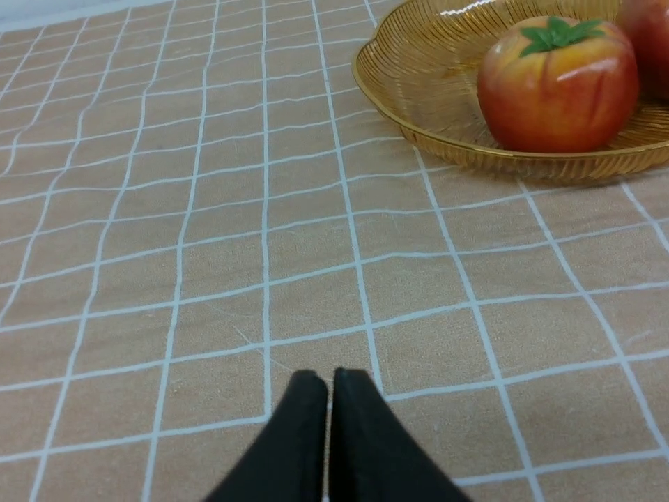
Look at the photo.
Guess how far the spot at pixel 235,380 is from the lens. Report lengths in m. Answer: 0.280 meters
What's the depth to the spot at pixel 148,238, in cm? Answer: 36.9 centimeters
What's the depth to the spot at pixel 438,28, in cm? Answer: 46.5 centimeters
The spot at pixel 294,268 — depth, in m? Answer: 0.329 meters
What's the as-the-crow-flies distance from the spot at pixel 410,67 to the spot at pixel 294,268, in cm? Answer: 20.3 centimeters
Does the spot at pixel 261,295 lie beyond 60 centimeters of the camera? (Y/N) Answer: N
